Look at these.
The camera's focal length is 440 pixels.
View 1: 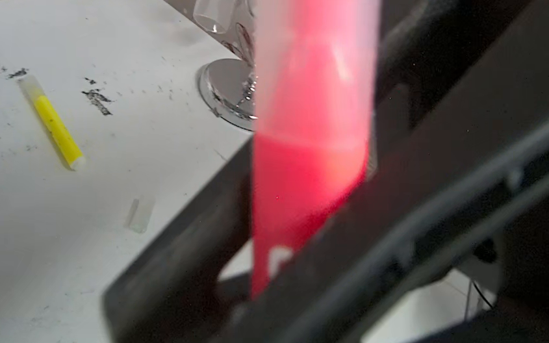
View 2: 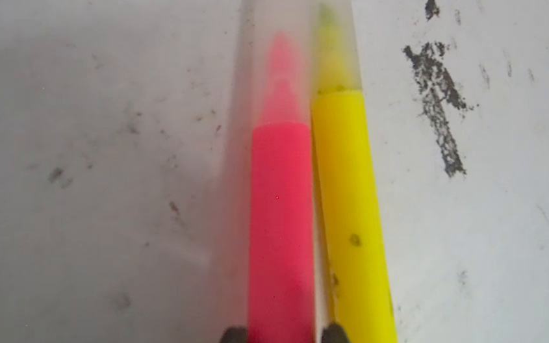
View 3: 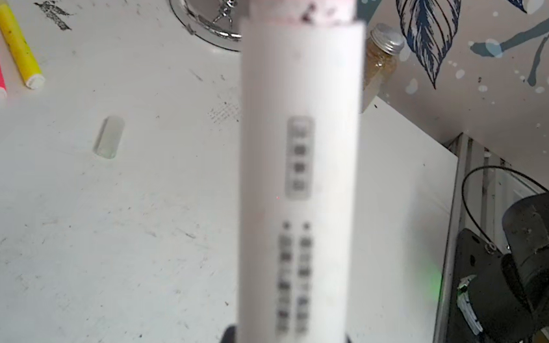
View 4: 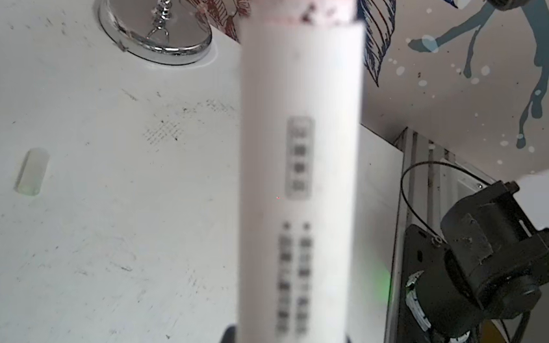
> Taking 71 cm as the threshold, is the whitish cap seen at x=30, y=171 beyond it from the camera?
No
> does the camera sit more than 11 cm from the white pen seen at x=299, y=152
No
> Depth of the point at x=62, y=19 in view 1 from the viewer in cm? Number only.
60.4
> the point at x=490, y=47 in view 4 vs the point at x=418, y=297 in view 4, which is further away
point at x=490, y=47 in view 4
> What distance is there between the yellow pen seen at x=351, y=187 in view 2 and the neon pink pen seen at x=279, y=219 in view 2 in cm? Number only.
2.4
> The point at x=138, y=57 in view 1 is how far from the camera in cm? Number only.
62.0
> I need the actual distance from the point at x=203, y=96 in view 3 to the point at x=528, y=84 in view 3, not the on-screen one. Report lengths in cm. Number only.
46.7
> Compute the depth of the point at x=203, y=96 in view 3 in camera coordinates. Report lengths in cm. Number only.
48.1
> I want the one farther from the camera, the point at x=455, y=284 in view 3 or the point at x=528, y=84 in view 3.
point at x=528, y=84 in view 3
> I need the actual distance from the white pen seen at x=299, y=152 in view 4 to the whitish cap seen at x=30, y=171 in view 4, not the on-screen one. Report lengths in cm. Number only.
38.1
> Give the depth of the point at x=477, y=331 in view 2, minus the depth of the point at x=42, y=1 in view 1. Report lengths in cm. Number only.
-45.8
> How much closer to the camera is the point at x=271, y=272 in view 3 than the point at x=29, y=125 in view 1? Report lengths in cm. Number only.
40.3
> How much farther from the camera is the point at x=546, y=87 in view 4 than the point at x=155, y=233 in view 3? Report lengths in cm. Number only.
24.7
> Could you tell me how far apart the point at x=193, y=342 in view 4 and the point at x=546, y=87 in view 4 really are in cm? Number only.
56.8
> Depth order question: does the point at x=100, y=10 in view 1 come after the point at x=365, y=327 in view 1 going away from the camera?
Yes
